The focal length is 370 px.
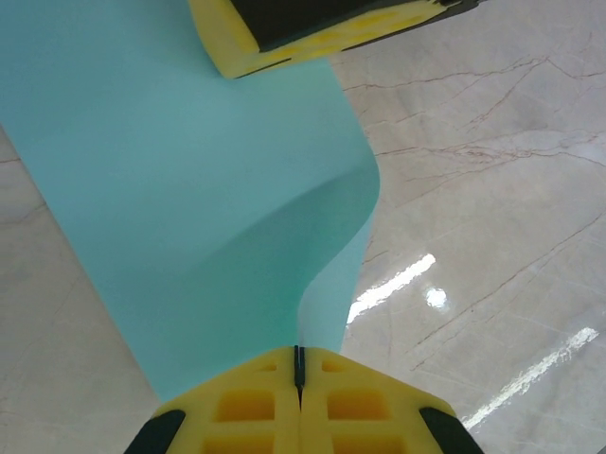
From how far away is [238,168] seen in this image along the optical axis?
0.118m

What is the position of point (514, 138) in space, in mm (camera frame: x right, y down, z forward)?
(84, -35, 142)

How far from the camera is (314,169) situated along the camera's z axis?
0.124m

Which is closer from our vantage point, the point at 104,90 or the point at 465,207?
the point at 104,90

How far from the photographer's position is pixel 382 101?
0.422 ft

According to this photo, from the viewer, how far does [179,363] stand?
11.7 cm

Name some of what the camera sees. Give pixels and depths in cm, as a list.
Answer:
- tabletop (492, 189): 14.1 cm

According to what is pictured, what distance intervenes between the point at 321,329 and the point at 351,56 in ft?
0.309

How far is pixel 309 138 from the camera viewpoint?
12.3 cm

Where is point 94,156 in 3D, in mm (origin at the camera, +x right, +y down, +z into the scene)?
(-60, -21, 108)

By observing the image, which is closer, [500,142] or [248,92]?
[248,92]

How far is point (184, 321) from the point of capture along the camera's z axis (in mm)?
117

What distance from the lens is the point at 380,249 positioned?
13.2 centimetres

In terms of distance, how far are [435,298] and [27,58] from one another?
15.1cm

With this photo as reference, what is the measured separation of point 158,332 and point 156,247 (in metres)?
0.027

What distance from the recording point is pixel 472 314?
142 millimetres

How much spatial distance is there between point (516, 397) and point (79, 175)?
0.589 ft
